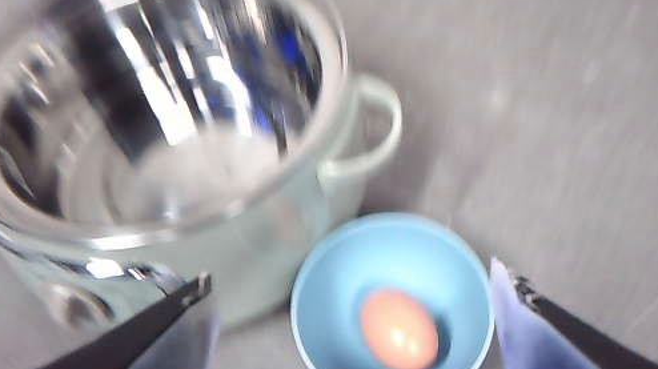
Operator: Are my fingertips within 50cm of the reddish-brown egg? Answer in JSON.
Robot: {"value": true}
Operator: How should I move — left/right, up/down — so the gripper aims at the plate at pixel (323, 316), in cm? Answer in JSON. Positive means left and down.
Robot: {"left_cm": 2.2, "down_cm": 14.9}
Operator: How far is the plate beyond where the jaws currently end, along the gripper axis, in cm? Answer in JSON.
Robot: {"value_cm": 20.5}
